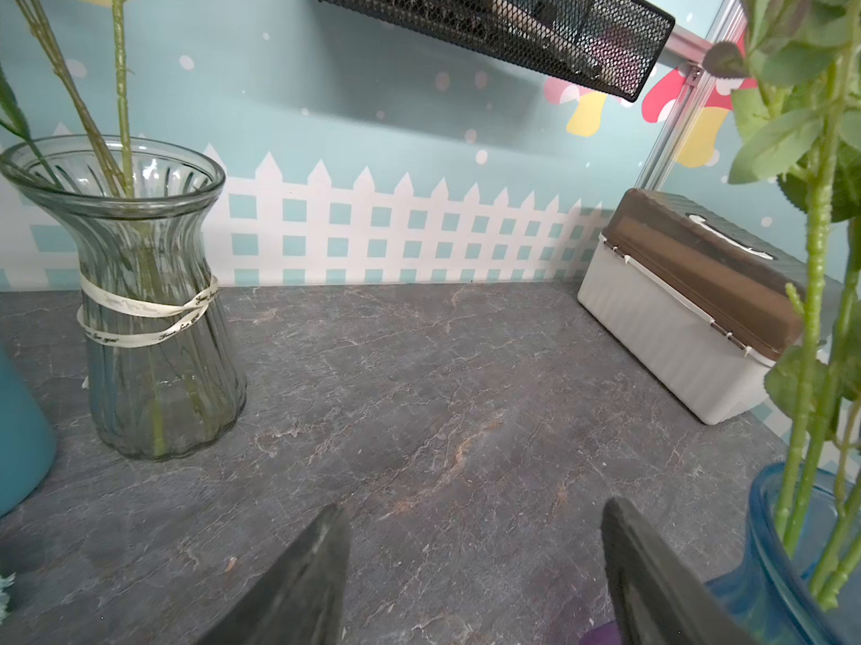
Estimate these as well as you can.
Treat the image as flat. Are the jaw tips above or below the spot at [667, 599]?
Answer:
above
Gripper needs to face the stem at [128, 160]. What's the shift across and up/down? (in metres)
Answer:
left: 0.221, up: 0.061
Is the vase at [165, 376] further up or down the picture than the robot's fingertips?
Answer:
up
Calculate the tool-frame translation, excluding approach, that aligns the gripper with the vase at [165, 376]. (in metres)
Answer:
left: 0.219, down: 0.070
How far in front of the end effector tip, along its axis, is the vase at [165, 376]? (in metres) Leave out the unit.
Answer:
0.155
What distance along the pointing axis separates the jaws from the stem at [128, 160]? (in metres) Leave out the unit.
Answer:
0.192
